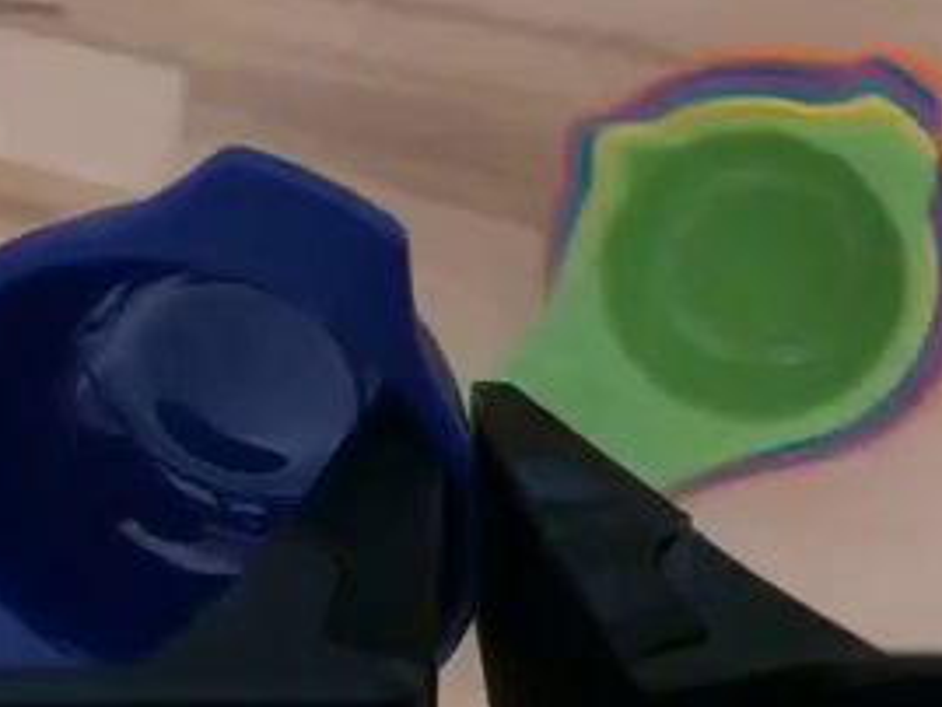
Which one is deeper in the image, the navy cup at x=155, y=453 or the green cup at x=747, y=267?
The green cup
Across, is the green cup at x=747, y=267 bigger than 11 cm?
No
